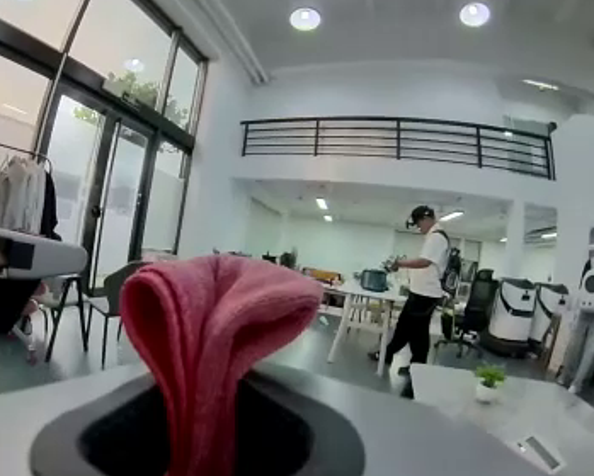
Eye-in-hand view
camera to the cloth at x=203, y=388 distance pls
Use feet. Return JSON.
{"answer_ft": 0.2}
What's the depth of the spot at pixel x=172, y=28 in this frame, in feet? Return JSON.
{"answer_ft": 9.8}
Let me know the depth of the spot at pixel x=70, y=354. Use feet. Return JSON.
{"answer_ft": 4.4}
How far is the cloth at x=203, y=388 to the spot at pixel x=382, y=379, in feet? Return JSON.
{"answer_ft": 8.8}
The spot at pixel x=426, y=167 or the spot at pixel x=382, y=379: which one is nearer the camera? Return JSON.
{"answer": "spot at pixel x=382, y=379"}
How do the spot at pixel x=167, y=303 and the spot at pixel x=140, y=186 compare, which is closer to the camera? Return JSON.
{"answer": "spot at pixel x=167, y=303"}
